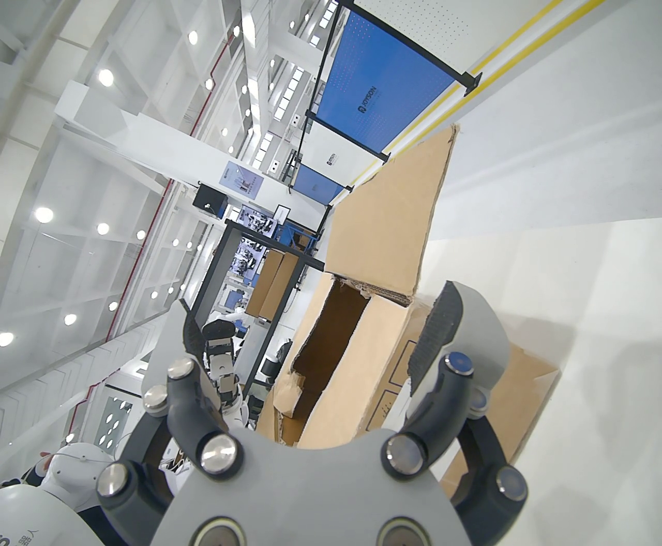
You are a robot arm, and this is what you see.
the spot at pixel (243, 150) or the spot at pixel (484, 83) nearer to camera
Looks like the spot at pixel (484, 83).

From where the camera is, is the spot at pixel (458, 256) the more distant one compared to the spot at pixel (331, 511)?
yep

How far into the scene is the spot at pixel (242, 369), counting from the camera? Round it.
It's about 114 cm away.

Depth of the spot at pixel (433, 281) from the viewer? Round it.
The camera is 40 cm from the spot at pixel (433, 281).

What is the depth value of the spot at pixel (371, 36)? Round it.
I'd estimate 163 cm.

